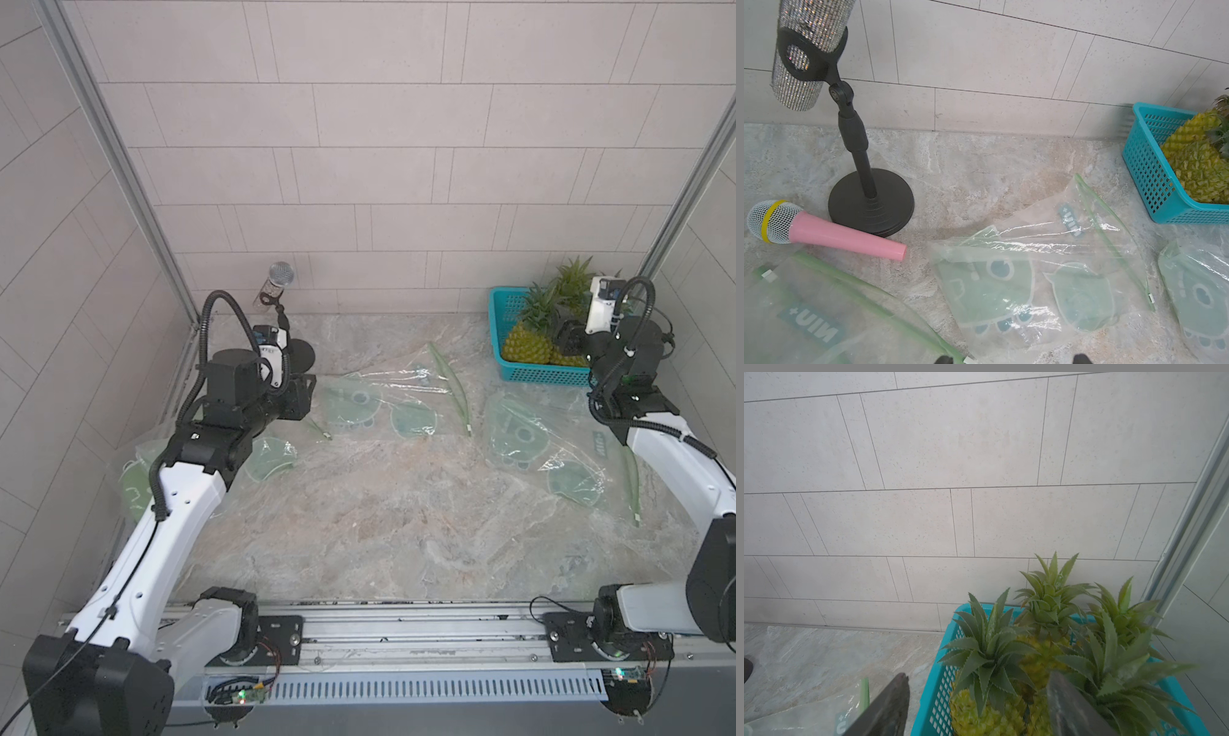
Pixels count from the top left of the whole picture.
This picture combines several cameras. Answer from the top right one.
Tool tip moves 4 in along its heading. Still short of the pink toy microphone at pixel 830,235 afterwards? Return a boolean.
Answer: True
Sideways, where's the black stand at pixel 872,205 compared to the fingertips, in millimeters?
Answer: Probably 202 mm left.
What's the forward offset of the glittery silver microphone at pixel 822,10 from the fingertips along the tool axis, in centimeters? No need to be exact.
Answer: About 16 cm along the axis.
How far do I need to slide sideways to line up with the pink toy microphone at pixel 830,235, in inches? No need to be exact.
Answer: It's 9 in left.
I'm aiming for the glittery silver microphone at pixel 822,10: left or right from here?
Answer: Left, that's it.
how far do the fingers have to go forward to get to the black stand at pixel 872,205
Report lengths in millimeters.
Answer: 267 mm along the approach axis.
